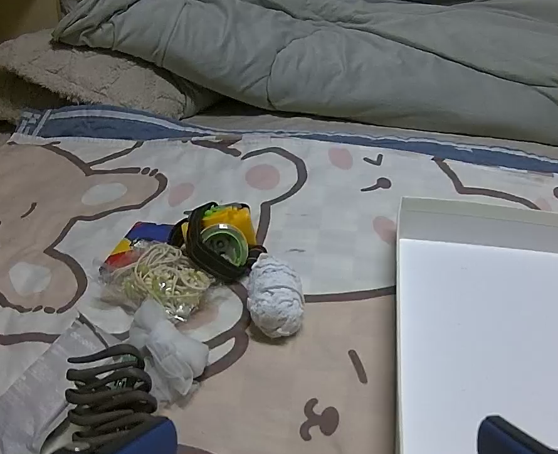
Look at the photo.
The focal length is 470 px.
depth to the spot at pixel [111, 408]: 28.0 centimeters
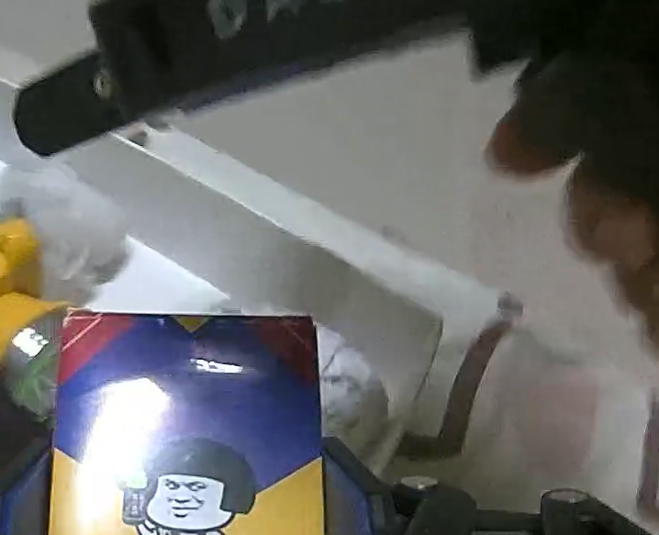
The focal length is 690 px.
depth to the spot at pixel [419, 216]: 40.5 centimeters
